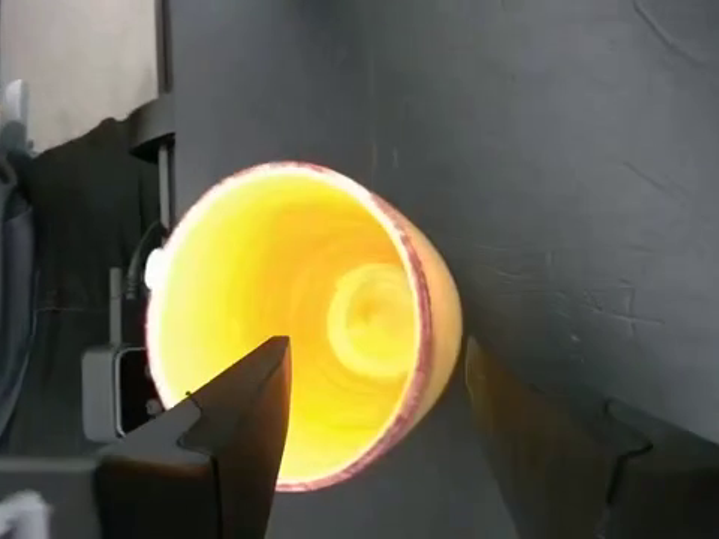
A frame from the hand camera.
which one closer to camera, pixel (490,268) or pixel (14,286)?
pixel (490,268)
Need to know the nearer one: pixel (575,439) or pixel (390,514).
pixel (575,439)
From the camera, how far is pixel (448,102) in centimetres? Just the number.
21.9
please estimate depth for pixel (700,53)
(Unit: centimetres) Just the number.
18.5
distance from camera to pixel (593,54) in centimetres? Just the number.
19.8
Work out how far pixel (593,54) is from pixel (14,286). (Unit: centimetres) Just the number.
63.4
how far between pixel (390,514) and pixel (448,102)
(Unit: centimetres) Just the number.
18.5
